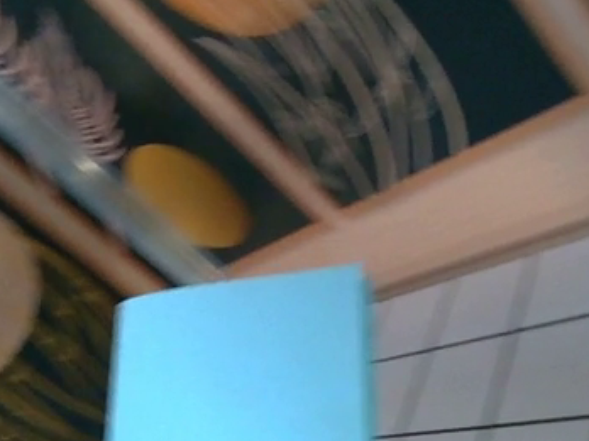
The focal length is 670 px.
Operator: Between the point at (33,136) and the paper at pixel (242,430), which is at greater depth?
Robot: The point at (33,136)
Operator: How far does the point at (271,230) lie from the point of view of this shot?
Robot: Roughly 0.871 m
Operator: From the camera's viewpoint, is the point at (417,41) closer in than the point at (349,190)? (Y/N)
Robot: Y
